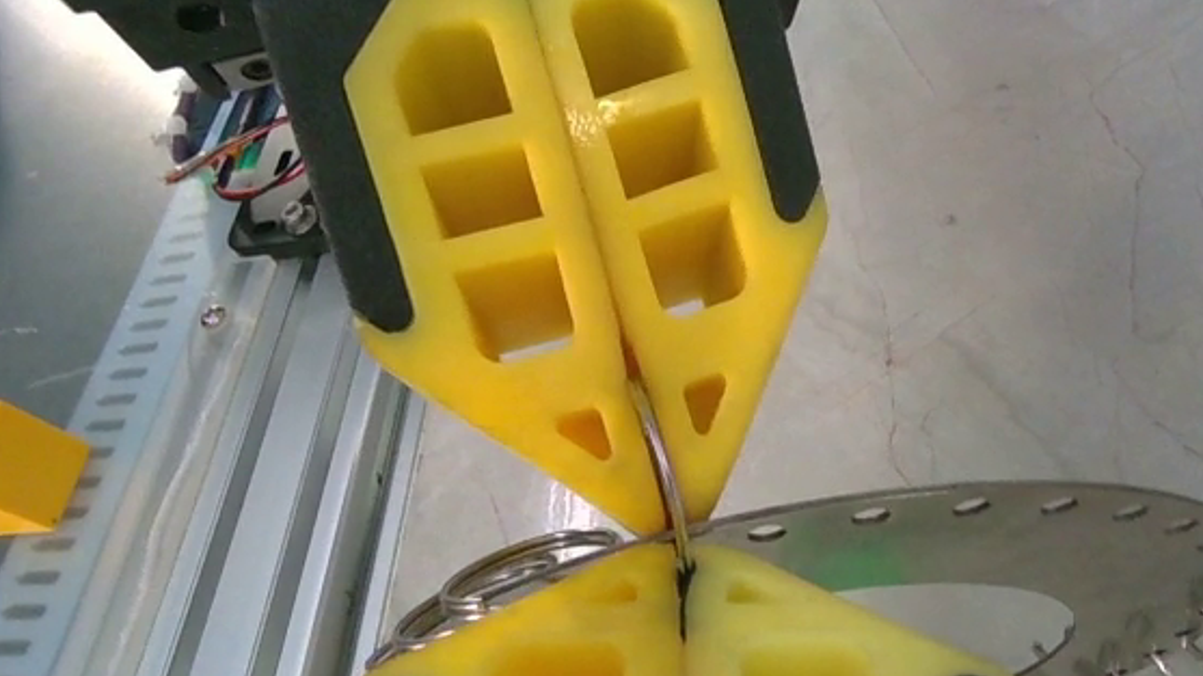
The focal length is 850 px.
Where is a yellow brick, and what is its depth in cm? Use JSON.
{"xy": [35, 461], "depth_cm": 28.2}
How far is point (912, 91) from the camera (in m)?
0.30
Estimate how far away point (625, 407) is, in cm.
8.9
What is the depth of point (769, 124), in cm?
9.1
